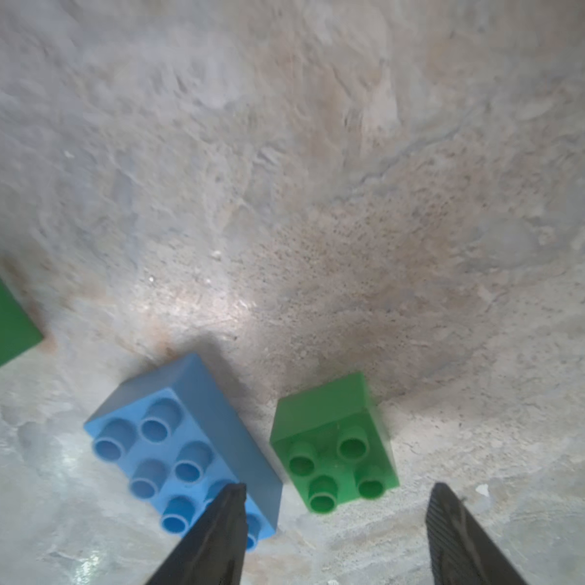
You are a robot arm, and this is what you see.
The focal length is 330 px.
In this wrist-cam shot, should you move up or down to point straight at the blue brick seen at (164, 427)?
up
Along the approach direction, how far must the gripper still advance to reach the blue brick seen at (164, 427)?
approx. 0.3 inches
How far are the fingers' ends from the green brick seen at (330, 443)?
approx. 0.5 inches
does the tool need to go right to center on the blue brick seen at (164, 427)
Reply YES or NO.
NO
